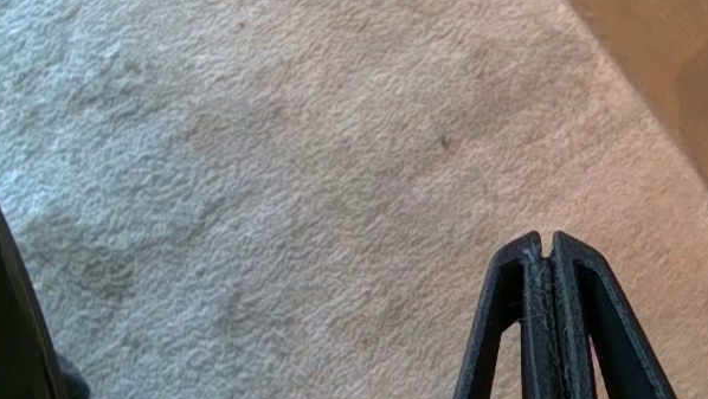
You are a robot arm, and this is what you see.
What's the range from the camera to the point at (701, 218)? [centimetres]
69.0cm

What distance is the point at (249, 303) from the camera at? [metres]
0.727m

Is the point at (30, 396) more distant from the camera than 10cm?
Yes

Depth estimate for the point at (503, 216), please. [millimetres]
719mm

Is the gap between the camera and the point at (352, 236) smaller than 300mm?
No

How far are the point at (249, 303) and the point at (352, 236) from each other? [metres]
0.112m

